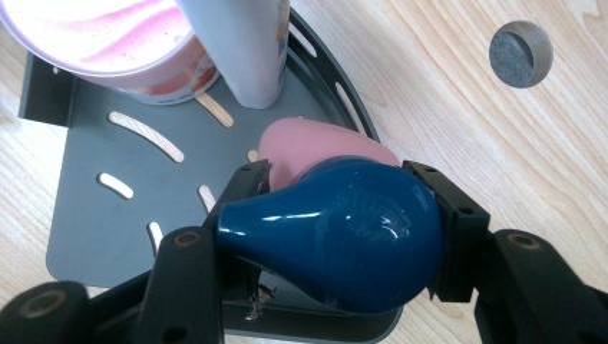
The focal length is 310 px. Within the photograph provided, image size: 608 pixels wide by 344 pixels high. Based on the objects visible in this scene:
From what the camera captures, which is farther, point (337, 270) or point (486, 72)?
point (486, 72)

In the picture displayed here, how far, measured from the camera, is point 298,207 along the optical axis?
0.07 meters

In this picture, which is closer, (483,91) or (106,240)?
(106,240)

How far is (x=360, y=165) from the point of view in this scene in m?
0.08

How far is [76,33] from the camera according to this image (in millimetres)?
135

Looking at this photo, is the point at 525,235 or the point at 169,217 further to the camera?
the point at 169,217

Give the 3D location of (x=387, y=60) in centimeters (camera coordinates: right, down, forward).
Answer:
(6.0, -7.9, 22.0)

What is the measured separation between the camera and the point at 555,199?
0.763 ft

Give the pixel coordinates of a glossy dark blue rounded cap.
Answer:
[337, 232]

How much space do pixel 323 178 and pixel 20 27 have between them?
0.496 feet

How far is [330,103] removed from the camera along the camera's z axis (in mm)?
213

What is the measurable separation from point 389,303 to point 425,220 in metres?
0.02

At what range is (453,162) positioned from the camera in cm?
22.5

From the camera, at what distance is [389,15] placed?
0.723ft

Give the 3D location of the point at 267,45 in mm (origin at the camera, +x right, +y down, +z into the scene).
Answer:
(-13, -46, 112)

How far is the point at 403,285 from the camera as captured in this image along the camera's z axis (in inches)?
2.93

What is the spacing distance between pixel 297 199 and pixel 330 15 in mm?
184
